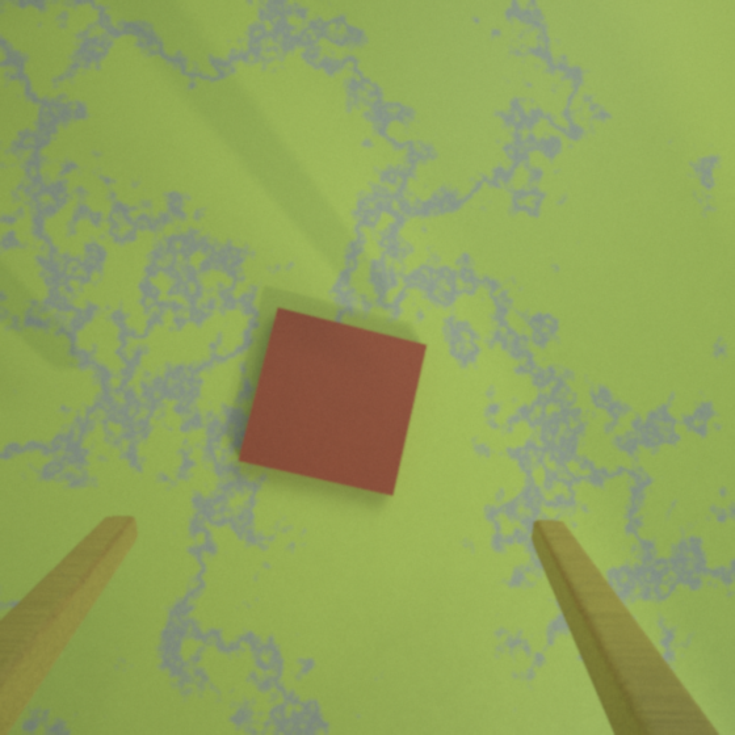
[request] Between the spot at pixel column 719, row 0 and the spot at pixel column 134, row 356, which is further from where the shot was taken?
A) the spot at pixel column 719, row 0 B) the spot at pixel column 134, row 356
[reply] A
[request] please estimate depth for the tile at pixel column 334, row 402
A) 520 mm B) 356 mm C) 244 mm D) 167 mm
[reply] D
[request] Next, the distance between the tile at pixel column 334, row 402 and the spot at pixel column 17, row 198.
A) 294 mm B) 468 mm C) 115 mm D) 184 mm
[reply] C
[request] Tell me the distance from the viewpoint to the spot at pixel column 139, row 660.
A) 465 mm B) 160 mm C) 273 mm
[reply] B
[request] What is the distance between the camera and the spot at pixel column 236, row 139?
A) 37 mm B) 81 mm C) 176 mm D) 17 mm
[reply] C
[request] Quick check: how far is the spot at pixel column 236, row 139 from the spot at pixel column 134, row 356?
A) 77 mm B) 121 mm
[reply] A
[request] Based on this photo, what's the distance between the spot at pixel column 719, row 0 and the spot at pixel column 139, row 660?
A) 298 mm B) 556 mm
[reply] A
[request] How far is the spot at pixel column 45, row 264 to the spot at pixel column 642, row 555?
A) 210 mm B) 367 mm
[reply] A
